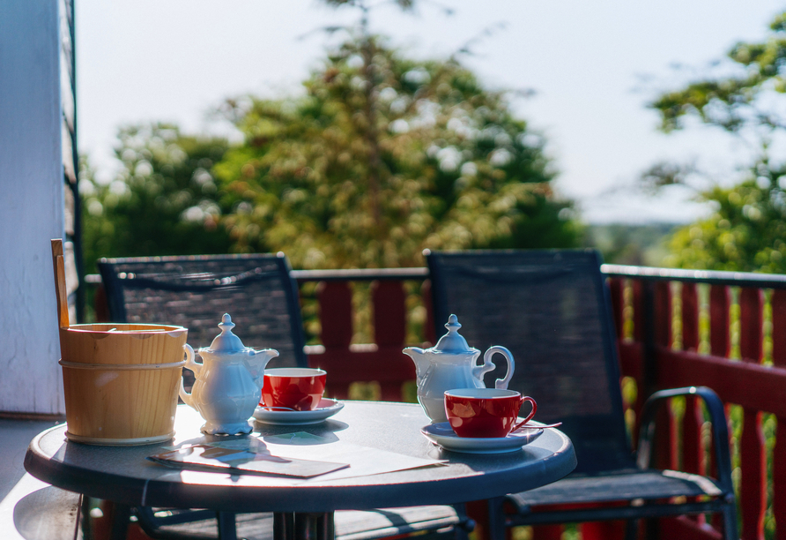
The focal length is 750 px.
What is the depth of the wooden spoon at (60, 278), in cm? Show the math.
Edge pixels: (56, 238), (64, 328)
True span across the line of sight ≈ 13.0 cm
Span in the image = √((64 - 56)² + (328 - 238)²) = 90 px
Distance = focal length · true span / span in the image = 750 · 13.0 / 90 = 108.3 cm
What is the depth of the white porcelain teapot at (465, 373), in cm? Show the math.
Edge pixels: (418, 402), (510, 352)
True span across the line of sight ≈ 16.5 cm
Span in the image = √((510 - 418)² + (402 - 352)²) = 105 px
Distance = focal length · true span / span in the image = 750 · 16.5 / 105 = 117.9 cm
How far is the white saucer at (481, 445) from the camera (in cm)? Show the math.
Edge pixels: (420, 431), (538, 436)
True span across the line of sight ≈ 15.6 cm
Span in the image = √((538 - 420)² + (436 - 431)²) = 118 px
Distance = focal length · true span / span in the image = 750 · 15.6 / 118 = 99.2 cm
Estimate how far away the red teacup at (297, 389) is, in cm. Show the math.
Edge pixels: (261, 389), (324, 389)
True span across the line of sight ≈ 10.1 cm
Span in the image = 324 - 261 = 63 px
Distance = focal length · true span / span in the image = 750 · 10.1 / 63 = 120.2 cm
